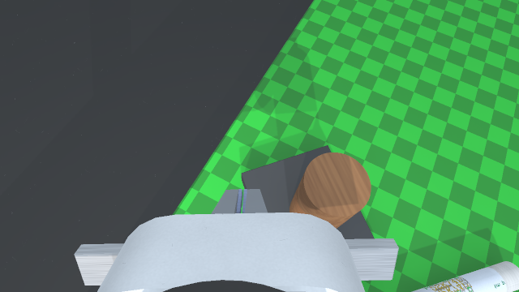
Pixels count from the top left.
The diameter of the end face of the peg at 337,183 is 0.03 m.
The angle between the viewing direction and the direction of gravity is 26 deg.
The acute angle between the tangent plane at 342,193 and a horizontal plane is 0 deg.
